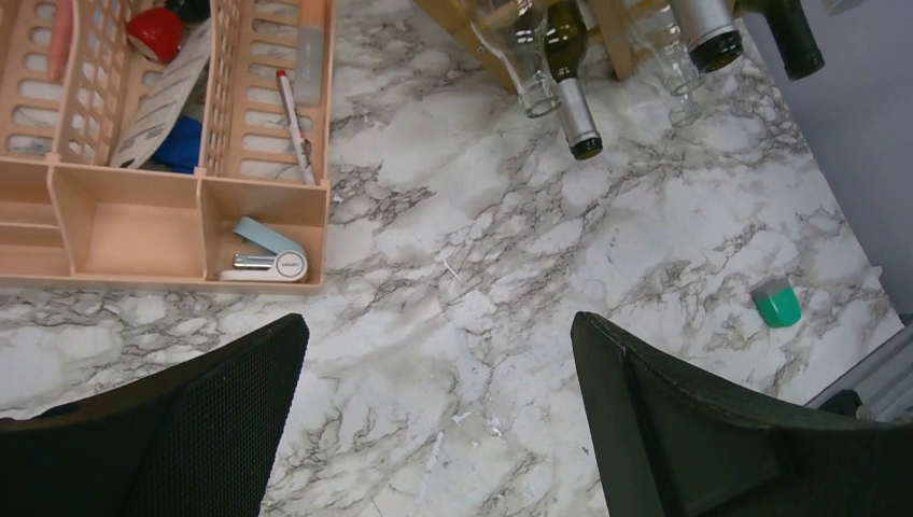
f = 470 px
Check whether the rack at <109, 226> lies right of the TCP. nope
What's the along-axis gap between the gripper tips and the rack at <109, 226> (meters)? About 0.157 m, forward only.
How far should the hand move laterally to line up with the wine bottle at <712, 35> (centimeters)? Roughly 16.1 cm right.
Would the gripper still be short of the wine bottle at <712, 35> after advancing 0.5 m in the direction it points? nope
